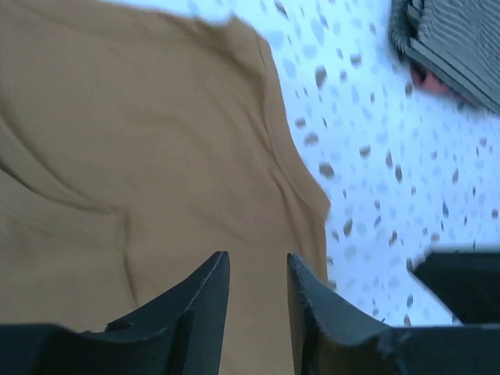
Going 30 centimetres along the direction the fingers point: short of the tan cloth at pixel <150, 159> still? no
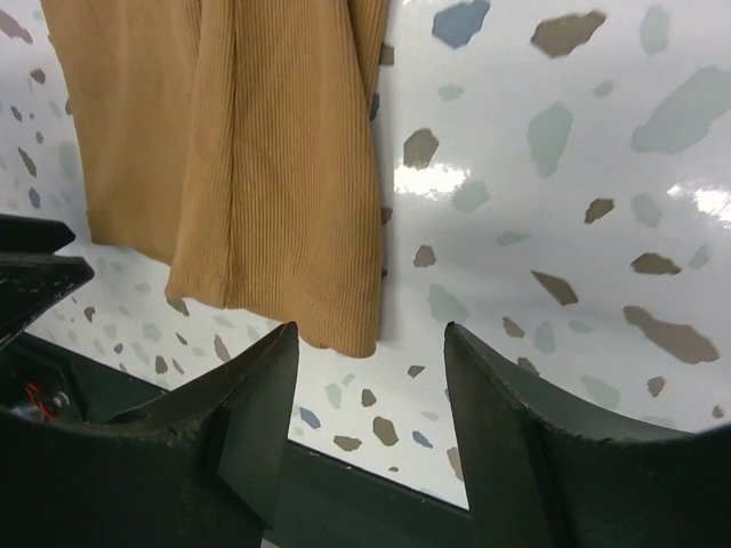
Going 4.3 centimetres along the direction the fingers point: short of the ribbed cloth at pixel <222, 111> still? yes
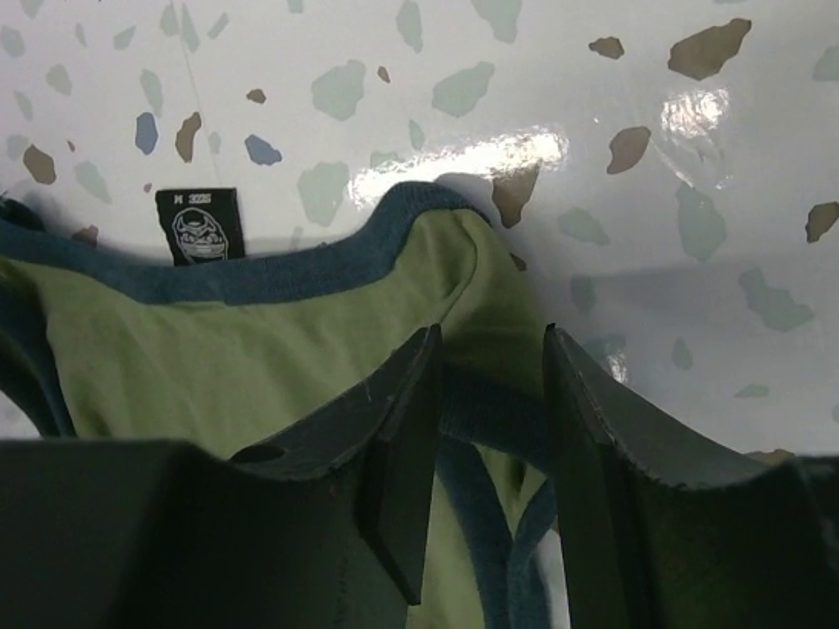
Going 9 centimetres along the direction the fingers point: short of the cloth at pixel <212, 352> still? no
